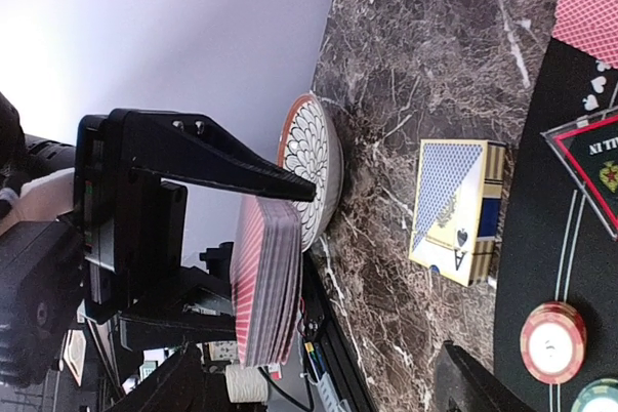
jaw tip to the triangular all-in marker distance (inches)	6.2
